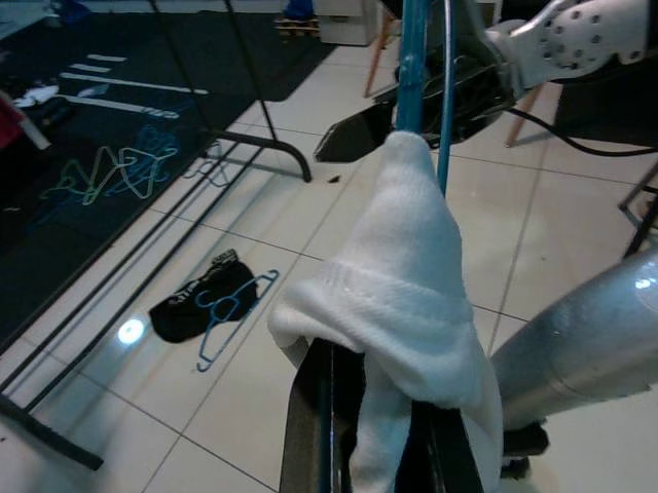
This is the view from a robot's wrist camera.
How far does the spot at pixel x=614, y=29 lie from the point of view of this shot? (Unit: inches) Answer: 10.7 in
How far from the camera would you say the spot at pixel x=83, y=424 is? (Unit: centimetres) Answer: 92.5 cm
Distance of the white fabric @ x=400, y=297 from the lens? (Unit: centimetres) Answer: 6.7 cm
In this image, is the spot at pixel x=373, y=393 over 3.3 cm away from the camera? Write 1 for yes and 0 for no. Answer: 1
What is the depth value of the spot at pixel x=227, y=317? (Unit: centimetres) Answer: 105.5 cm
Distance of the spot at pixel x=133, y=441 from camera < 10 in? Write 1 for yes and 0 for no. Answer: 0
